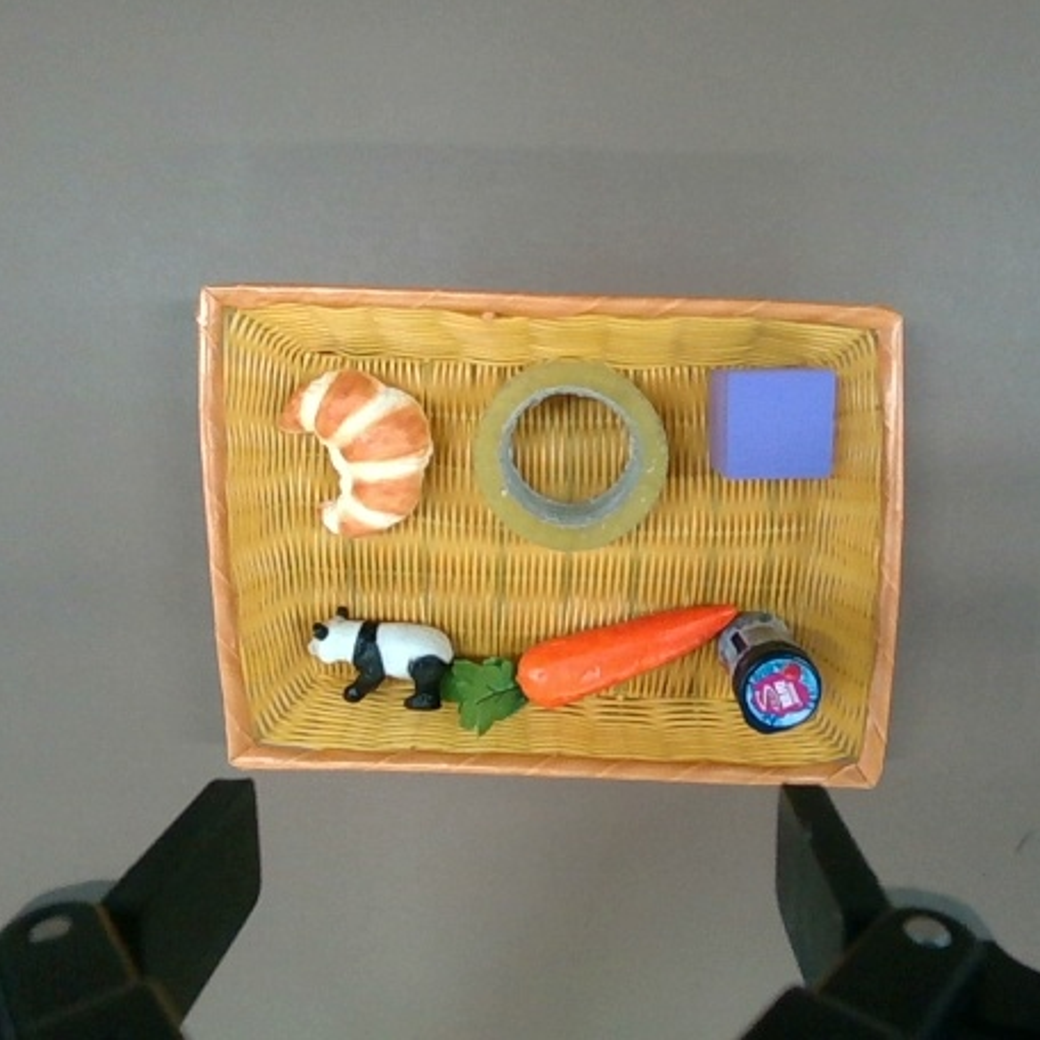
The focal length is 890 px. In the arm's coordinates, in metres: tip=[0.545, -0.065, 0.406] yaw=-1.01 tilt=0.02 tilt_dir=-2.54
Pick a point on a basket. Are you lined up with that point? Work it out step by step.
Basket: at (806, 550)
Where the gripper would land: (555, 539)
Offset right in the image ≈ 0.160 m
Offset up in the image ≈ -0.018 m
Image right, in the arm's axes = (cos(yaw), sin(yaw)) = (cos(-1.01), sin(-1.01)) = (0.532, -0.847)
Image up, in the arm's axes = (-sin(yaw), cos(yaw)) = (0.847, 0.532)
Move = offset right × image right + offset up × image up = 0.160 × (0.532, -0.847) + (-0.018) × (0.847, 0.532) = (0.070, -0.145) m
Target = tip + move = (0.545, -0.065) + (0.070, -0.145) = (0.615, -0.210) m
Length of the move = √(0.070² + (-0.145)²) = 0.161 m
Lined up (within 0.02 m)? 0.161 ≥ 0.02, so no
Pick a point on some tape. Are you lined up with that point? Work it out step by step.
Tape: at (557, 525)
Where the gripper would land: (555, 539)
Offset right in the image ≈ 0.001 m
Offset up in the image ≈ 0.008 m
Image right, in the arm's axes = (cos(yaw), sin(yaw)) = (cos(-1.01), sin(-1.01)) = (0.532, -0.847)
Image up, in the arm's axes = (-sin(yaw), cos(yaw)) = (0.847, 0.532)
Move = offset right × image right + offset up × image up = 0.001 × (0.532, -0.847) + 0.008 × (0.847, 0.532) = (0.007, 0.003) m
Target = tip + move = (0.545, -0.065) + (0.007, 0.003) = (0.552, -0.062) m
Length of the move = √(0.007² + 0.003²) = 0.008 m
Lined up (within 0.02 m)? 0.008 < 0.02, so yes
